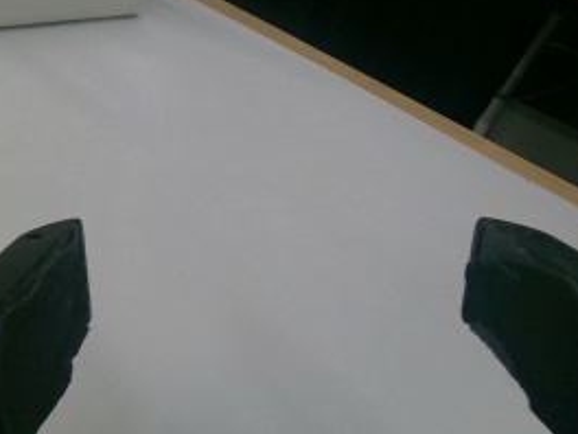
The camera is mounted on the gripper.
Point (x=434, y=213) has a depth from the camera of 12.8 inches.
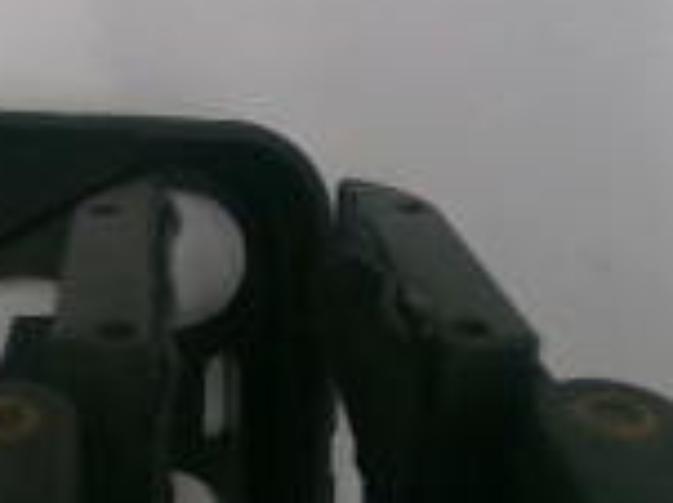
Point (x=644, y=238) has a depth from the camera of 5.7 inches.
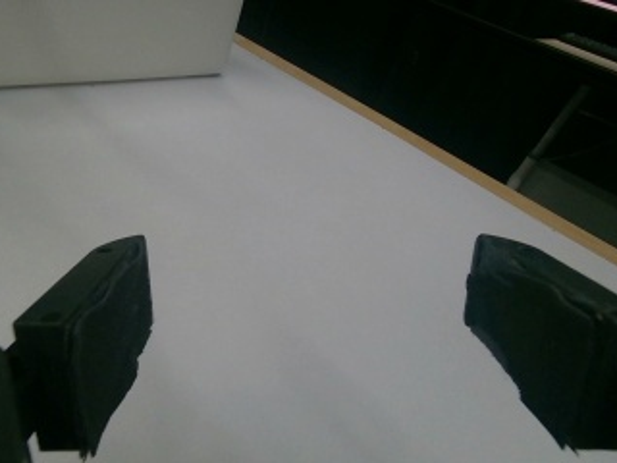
Point (x=99, y=373) has a depth from the camera of 2.6 inches.
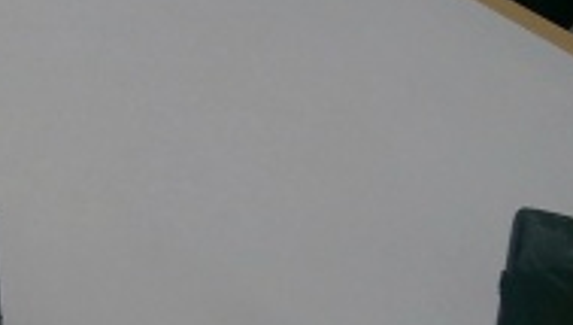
Point (x=4, y=47) has a depth from the camera of 9.4 inches.
